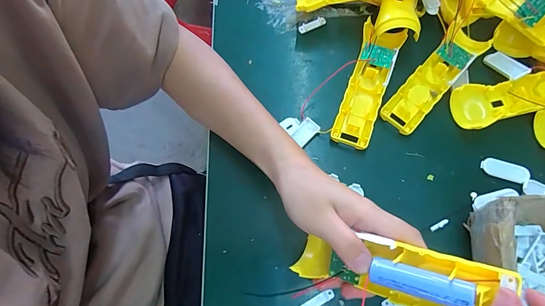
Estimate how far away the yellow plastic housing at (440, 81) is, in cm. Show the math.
Edges: (471, 38), (392, 125)
Physical size ≈ 13.8 cm
Apparent size = √((471 − 392)² + (125 − 38)²) = 118 px
Focal length ≈ 340 px
Depth = focal length × physical size / apparent size = 340 × 13.8 / 118 = 39.8 cm
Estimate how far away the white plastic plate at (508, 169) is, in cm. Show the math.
Edges: (480, 163), (530, 177)
Physical size ≈ 5.7 cm
Apparent size = √((530 − 480)² + (177 − 163)²) = 52 px
Depth = focal length × physical size / apparent size = 340 × 5.7 / 52 = 37.3 cm
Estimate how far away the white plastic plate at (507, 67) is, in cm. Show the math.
Edges: (486, 55), (523, 76)
Physical size ≈ 5.0 cm
Apparent size = √((523 − 486)² + (76 − 55)²) = 43 px
Depth = focal length × physical size / apparent size = 340 × 5.0 / 43 = 39.5 cm
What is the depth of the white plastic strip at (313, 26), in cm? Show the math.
Edges: (298, 31), (325, 19)
Physical size ≈ 3.9 cm
Apparent size = √((325 − 298)² + (31 − 19)²) = 30 px
Depth = focal length × physical size / apparent size = 340 × 3.9 / 30 = 44.2 cm
